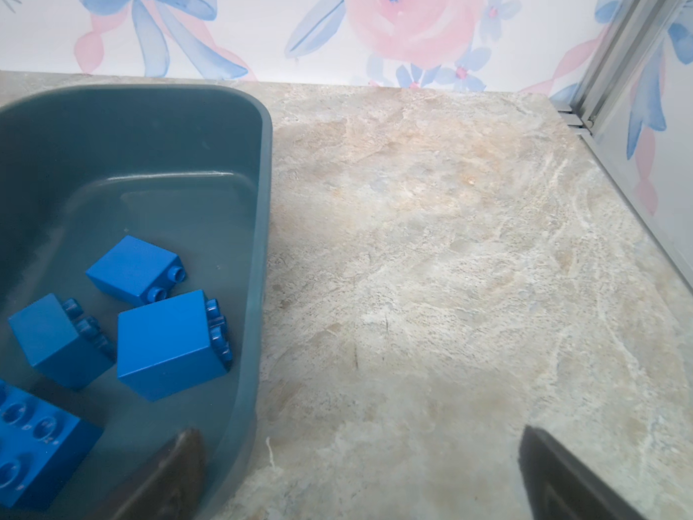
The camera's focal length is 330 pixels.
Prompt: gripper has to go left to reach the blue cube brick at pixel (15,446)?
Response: Yes

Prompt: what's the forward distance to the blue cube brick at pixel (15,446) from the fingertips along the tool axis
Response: Looking down the gripper's axis, the fingertips are behind the blue cube brick at pixel (15,446) by 29 mm.

